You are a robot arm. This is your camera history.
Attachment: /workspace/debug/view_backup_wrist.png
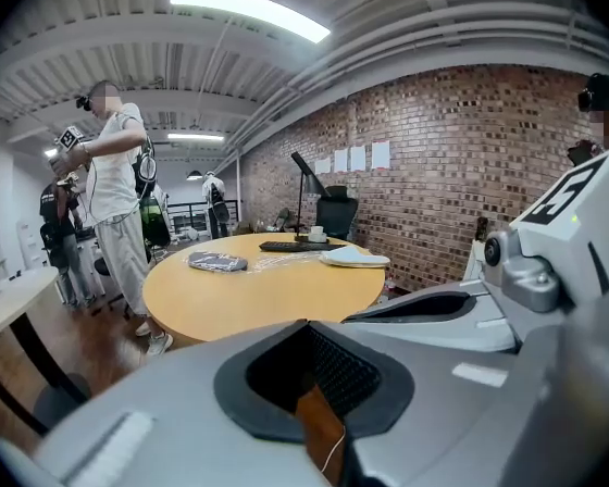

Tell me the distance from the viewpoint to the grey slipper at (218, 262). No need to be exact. 0.6 meters
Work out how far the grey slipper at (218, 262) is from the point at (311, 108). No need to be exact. 2.8 meters
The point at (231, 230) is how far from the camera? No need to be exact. 4.2 meters
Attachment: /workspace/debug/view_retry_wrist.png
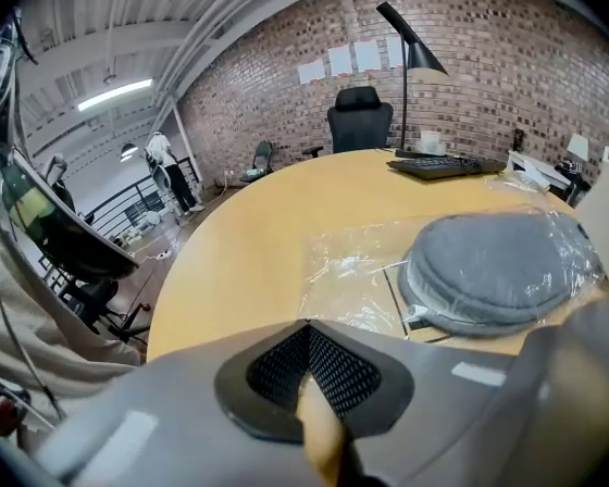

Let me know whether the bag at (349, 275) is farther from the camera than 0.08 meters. yes
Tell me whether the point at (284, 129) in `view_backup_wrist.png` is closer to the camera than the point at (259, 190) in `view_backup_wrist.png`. yes
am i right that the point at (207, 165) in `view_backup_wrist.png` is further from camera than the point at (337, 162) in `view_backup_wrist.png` yes
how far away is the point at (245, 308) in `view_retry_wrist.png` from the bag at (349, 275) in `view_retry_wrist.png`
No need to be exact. 0.1 meters
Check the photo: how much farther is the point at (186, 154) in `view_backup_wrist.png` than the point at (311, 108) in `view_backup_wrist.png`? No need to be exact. 1.9 meters
